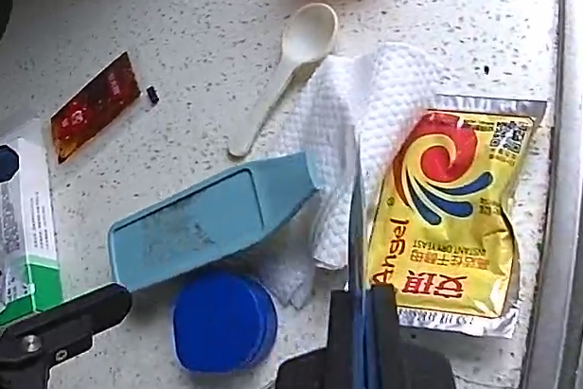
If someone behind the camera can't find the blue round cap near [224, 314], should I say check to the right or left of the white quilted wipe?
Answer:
Left
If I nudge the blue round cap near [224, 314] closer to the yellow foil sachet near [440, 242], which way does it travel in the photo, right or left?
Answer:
Right
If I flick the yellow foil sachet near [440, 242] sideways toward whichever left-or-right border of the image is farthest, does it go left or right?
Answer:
Left
